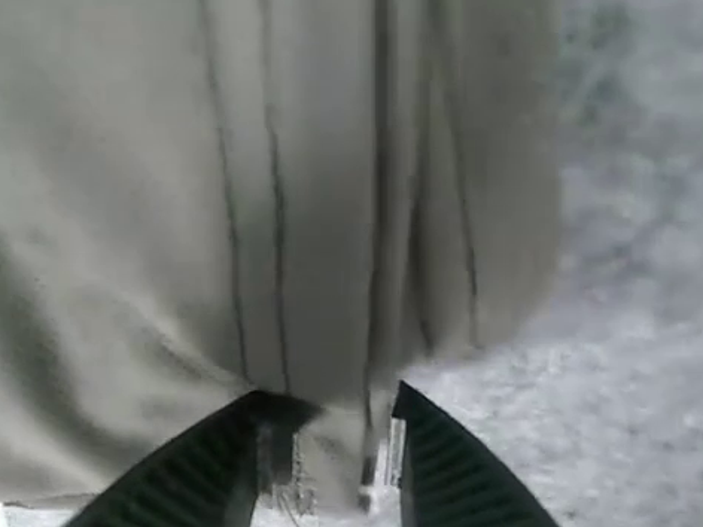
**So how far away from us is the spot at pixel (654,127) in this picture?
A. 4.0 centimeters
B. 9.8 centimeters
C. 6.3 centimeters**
B.

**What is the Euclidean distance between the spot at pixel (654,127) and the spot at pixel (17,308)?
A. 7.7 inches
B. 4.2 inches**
B.

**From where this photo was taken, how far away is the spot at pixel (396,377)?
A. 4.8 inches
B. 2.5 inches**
A.

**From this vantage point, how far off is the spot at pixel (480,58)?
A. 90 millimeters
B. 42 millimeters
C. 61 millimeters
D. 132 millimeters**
A.

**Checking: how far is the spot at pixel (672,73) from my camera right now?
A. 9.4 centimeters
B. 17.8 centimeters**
A.

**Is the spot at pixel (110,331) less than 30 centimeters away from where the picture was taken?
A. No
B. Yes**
B.

